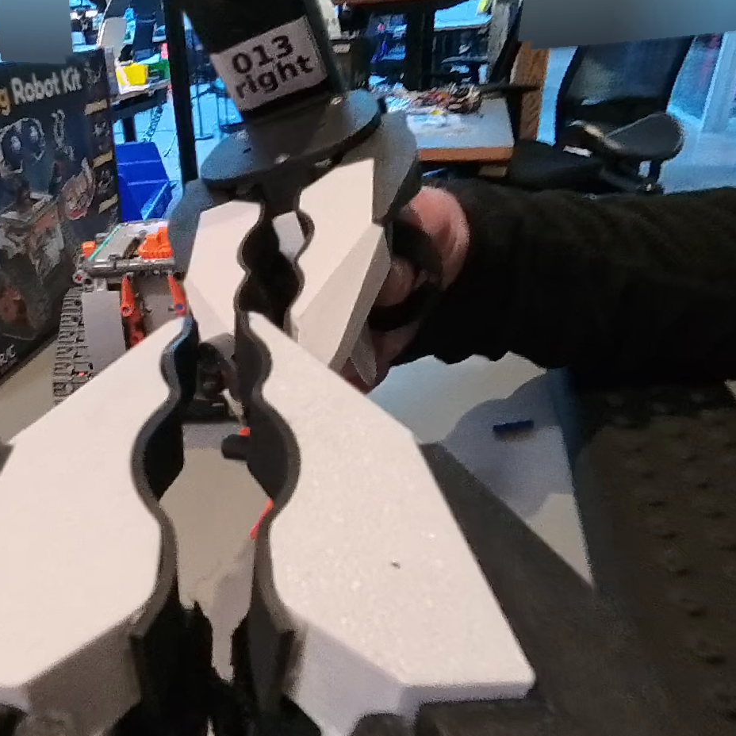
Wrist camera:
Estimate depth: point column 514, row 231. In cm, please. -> about 34.4 centimeters
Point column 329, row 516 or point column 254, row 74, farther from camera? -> point column 254, row 74
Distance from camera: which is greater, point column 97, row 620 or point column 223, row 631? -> point column 223, row 631
